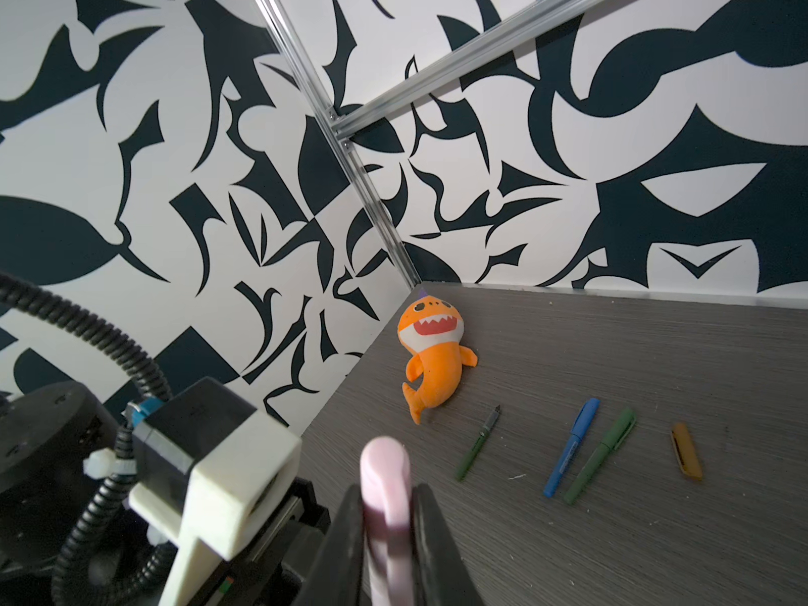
**Suppose a bug flipped the camera feed horizontally. Would the uncapped green pen at (478, 443) then show up to the right or left of the capped green pen at (601, 453)?
A: right B: left**
A: right

**To keep clear of the uncapped green pen at (478, 443), which way should the gripper head, right or left, from the camera's view?
A: right B: left**
B: left

**In normalised coordinates running from -1 at the right edge to +1 at the left edge, is the capped green pen at (601, 453)'s horizontal coordinate positive or negative?
A: positive B: negative**
B: negative

**From the wrist camera's view, if the gripper slides right, is it moving away from or toward the capped blue pen at (571, 446)?
A: away from B: toward**
B: toward

**Would a sideways shift to the camera's left take the gripper toward or away from the orange-brown cap at (685, 450)?
A: toward B: away from**
B: away from

**Suppose a robot must pull the orange-brown cap at (685, 450), not push it, so it lines up with the image centre. Which side of the orange-brown cap at (685, 450) should the gripper hold, right or left?
A: right B: left**
B: left

